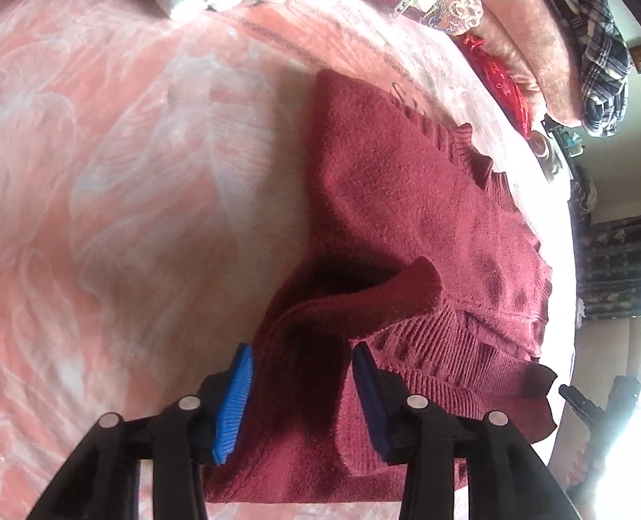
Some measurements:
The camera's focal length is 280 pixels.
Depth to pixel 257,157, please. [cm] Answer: 17.8 centimeters
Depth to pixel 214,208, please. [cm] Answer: 15.8 centimeters
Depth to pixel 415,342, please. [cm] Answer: 19.8 centimeters
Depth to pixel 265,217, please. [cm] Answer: 17.3 centimeters
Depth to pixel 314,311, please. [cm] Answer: 13.9 centimeters
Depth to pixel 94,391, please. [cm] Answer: 10.6 centimeters
